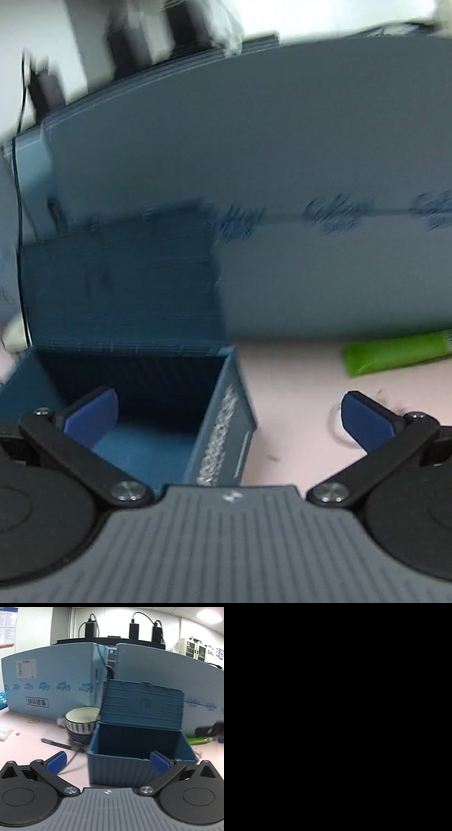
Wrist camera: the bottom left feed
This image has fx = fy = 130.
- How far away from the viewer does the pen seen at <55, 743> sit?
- 0.351 meters.
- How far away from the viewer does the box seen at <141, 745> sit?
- 0.314 meters.
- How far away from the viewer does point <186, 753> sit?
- 0.255 meters.
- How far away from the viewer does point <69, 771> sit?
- 0.277 meters.
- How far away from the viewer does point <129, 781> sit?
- 0.240 meters.
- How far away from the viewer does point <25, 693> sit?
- 0.446 meters.
